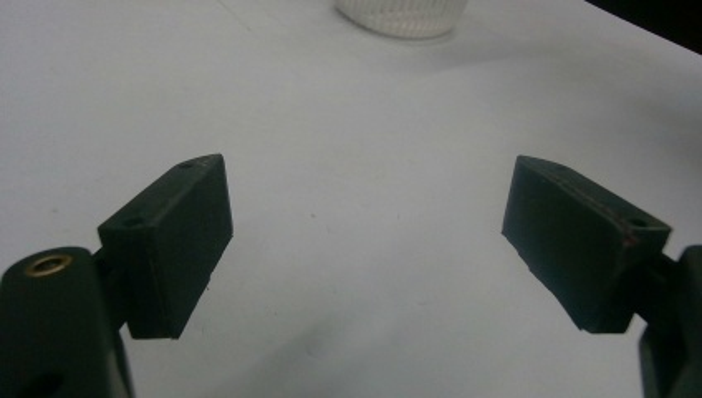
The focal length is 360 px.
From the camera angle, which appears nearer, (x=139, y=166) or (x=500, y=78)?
(x=139, y=166)

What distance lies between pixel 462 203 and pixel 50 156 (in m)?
0.203

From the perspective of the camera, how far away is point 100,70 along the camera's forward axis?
0.683 feet

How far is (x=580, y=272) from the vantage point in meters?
0.076

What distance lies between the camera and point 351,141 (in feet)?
0.699

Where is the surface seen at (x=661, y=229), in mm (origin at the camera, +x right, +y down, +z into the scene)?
(58, 6, 66)

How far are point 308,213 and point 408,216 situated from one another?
0.051 meters

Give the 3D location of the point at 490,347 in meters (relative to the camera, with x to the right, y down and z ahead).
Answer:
(0.057, 0.061, 0.147)

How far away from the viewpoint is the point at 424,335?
144mm

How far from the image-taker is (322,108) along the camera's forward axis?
0.747 feet

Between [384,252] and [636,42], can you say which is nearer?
[384,252]

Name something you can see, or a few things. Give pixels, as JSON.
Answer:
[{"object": "basket", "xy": [398, 15]}]

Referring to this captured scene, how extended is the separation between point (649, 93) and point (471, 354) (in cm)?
37.3

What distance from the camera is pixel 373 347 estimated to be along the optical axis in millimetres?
137

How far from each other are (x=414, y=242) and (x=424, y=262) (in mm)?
11

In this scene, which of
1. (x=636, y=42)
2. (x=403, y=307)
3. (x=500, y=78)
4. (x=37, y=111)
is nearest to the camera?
(x=403, y=307)

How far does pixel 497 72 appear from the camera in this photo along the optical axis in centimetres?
31.8

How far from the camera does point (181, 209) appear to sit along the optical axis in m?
0.076
